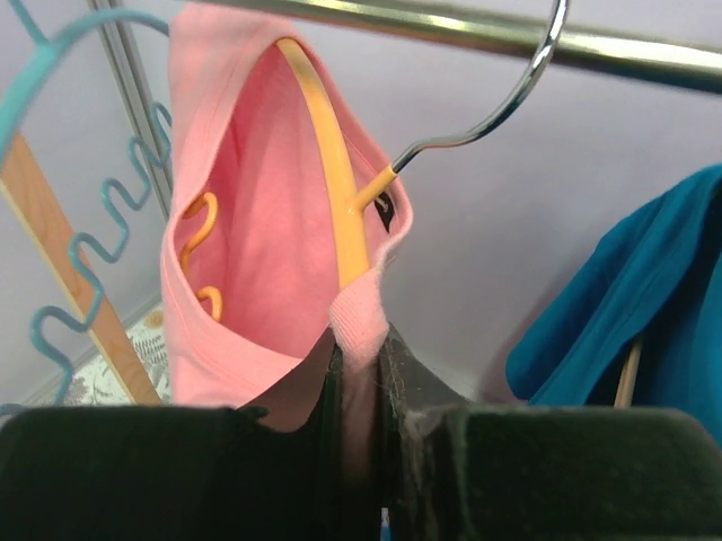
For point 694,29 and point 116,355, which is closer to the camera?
point 694,29

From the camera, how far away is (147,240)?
76.3 centimetres

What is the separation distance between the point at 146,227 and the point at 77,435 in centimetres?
80.4

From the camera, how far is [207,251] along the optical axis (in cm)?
20.8

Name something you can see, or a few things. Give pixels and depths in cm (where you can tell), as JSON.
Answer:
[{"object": "metal rail", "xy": [451, 28], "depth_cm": 10.5}, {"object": "hanger", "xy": [332, 180]}]

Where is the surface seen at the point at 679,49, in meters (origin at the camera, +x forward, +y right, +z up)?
(0.090, 0.065, 0.047)

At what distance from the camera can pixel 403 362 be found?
0.351 feet

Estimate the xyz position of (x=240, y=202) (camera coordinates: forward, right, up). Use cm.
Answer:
(22.0, -6.2, 3.7)

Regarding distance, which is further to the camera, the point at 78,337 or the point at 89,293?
the point at 78,337

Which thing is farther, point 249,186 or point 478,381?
point 478,381

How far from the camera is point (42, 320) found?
631 millimetres

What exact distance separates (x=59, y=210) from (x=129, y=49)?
39.0 centimetres

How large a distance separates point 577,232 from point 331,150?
37.6 cm

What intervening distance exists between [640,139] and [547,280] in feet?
0.59

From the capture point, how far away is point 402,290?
63.5 cm

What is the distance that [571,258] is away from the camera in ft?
1.53

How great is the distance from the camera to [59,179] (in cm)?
59.4

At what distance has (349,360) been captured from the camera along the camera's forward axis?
4.50 inches
